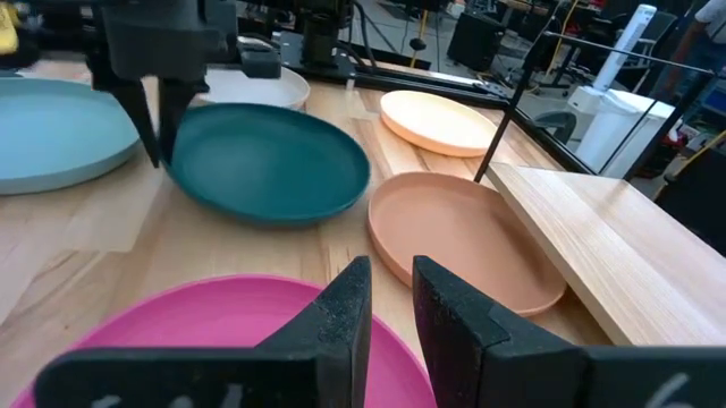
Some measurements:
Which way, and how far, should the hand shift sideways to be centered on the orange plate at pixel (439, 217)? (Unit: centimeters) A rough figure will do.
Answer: Right 7cm
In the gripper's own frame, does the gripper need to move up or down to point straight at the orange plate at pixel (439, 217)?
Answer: Down
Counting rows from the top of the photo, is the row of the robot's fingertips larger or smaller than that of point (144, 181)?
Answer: Larger
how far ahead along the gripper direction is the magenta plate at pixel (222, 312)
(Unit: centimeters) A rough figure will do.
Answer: 10cm
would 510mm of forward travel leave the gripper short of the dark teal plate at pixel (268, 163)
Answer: No
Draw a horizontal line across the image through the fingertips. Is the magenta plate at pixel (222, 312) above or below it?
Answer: Below
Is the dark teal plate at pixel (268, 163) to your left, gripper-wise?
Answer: Yes
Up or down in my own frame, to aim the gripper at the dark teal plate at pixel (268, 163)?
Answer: Down
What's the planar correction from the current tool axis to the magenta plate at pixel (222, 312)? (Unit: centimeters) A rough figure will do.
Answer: Left 10cm, then down 9cm
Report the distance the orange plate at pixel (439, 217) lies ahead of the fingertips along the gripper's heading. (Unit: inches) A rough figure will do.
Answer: 10in
